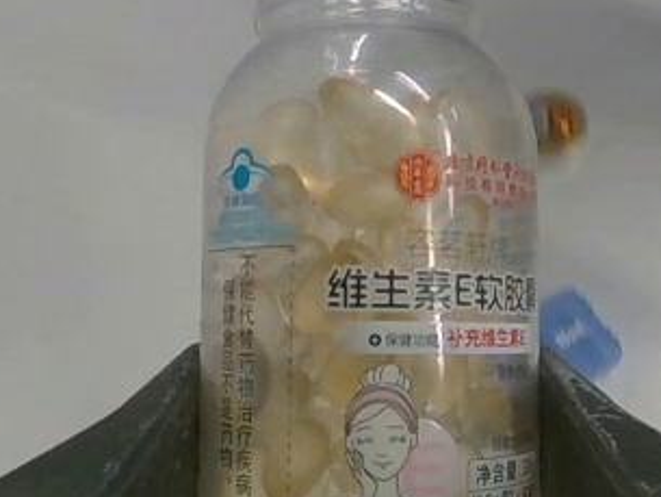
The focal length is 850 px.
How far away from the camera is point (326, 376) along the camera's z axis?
107 millimetres

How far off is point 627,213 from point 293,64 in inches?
12.73

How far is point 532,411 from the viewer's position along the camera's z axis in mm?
118

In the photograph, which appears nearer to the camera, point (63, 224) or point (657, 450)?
point (657, 450)

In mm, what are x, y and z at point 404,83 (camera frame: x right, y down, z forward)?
(10, -22, 114)

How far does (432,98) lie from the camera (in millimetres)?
113

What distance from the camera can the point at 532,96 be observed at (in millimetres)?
445

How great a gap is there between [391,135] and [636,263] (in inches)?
12.40

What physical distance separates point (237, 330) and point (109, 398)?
33.6 cm

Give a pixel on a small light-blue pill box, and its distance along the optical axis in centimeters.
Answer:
(579,330), 36.4 centimeters

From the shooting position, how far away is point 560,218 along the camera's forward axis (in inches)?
16.24

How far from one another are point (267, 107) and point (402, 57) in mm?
20

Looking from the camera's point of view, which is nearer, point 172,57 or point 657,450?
point 657,450

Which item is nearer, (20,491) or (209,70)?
(20,491)

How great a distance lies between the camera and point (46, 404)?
43.6cm

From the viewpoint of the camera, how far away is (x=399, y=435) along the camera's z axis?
0.105 m

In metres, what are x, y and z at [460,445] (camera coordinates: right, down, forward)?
(0.017, 0.025, 0.107)

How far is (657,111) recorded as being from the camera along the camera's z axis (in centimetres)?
42.4
